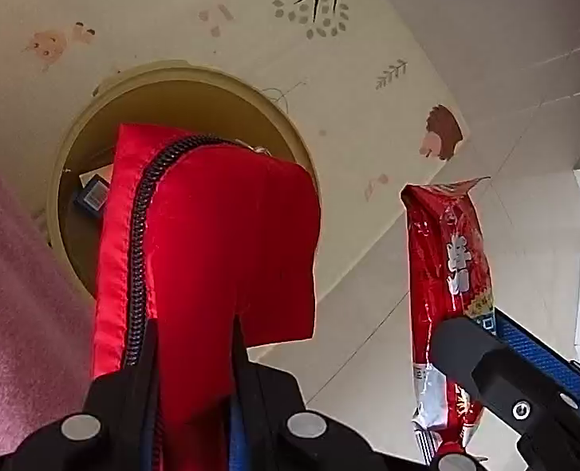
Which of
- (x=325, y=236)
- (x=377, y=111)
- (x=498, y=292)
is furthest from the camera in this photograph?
(x=498, y=292)

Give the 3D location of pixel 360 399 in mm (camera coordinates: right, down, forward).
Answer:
(143, 313, 904)

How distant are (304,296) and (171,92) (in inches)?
16.12

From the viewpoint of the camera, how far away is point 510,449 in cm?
115.5

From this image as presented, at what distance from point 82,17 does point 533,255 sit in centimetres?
117.9

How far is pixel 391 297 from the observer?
93.6cm

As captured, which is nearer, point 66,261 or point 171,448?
point 171,448

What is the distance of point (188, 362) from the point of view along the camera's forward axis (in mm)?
97

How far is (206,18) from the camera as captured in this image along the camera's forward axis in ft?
2.491

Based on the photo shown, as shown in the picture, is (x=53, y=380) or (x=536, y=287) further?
(x=536, y=287)

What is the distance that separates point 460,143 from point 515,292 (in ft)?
1.353

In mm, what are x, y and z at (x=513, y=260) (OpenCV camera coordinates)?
(570, 66, 1152)

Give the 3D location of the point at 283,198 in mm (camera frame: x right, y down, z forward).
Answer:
(-2, -10, 132)

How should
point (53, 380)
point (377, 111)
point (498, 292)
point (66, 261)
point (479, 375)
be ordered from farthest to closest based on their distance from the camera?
point (498, 292) > point (377, 111) > point (66, 261) > point (53, 380) > point (479, 375)

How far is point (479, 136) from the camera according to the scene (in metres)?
1.100

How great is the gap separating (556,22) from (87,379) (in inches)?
69.18

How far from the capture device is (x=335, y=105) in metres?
0.874

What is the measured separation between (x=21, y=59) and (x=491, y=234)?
1035mm

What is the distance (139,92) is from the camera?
45.9 centimetres

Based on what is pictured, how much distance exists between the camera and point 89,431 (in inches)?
2.87

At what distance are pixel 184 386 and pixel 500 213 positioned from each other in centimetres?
116.8

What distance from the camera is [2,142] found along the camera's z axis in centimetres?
59.6

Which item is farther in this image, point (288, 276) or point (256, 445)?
point (288, 276)
